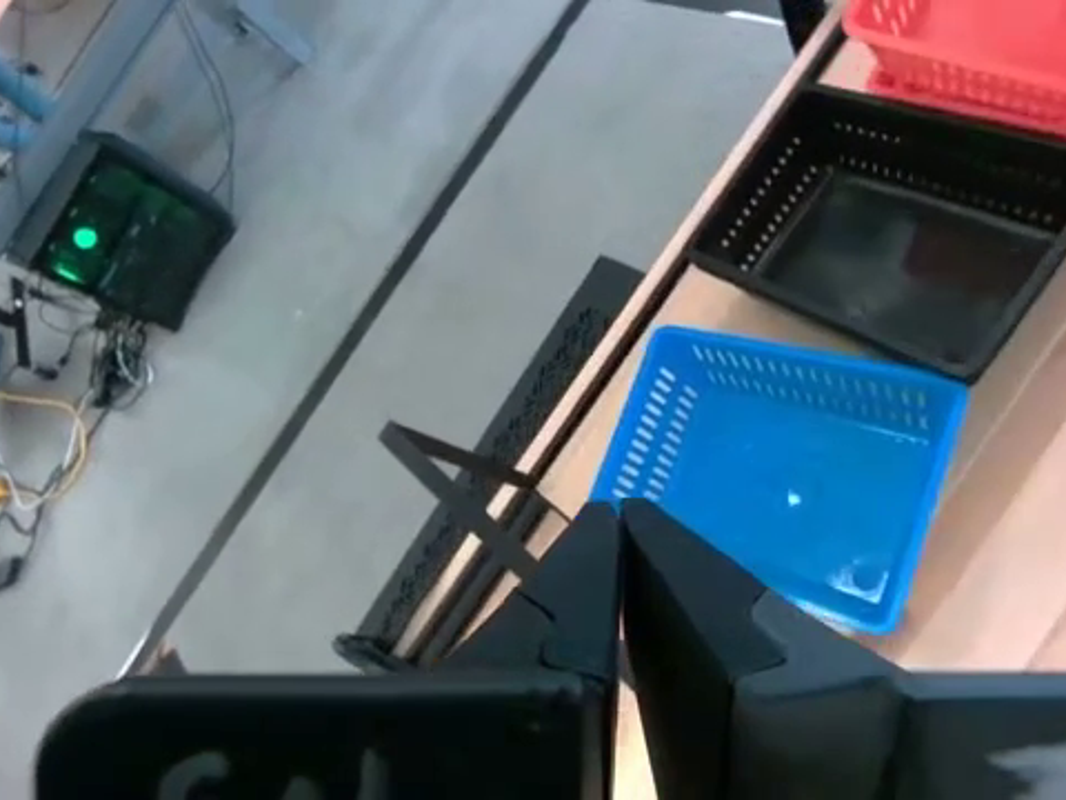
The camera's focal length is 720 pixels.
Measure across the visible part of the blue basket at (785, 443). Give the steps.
Physical size: about 15.4 cm
Edge pixels: (626, 412), (931, 514)
Size in the image = sqrt((931 - 626)^2 + (514 - 412)^2) = 322 px
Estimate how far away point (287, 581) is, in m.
1.85
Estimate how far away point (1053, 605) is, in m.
0.34
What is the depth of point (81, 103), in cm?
229.9
